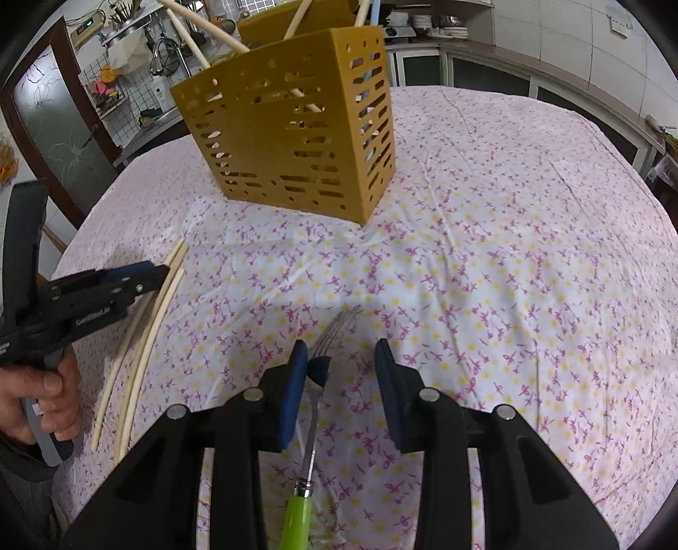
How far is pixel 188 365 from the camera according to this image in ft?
0.47

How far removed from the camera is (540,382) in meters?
0.10

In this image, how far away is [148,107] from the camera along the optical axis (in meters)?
0.90

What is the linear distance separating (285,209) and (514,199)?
18.8 cm

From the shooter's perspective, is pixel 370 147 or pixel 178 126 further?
pixel 178 126

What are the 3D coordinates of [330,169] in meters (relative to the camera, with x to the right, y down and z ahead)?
(-0.006, -0.069, 0.156)

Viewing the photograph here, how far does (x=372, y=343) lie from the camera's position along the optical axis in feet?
0.44

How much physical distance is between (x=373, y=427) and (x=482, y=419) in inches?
2.27

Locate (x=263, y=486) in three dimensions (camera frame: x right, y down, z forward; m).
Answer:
(-0.039, 0.107, 0.097)

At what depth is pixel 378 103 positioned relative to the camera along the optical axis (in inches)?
5.69

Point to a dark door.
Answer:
[46,126]

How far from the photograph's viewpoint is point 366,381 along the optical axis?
0.12 meters

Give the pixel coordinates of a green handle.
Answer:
[296, 520]

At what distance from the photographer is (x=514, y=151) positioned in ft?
0.67

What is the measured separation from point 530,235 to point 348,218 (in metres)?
0.13

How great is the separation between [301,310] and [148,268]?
0.14m

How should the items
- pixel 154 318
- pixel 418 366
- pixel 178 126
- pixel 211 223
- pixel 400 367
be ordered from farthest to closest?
pixel 178 126, pixel 211 223, pixel 154 318, pixel 418 366, pixel 400 367

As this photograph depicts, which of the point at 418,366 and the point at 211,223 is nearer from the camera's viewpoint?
the point at 418,366

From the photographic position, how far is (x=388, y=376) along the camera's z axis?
93 mm
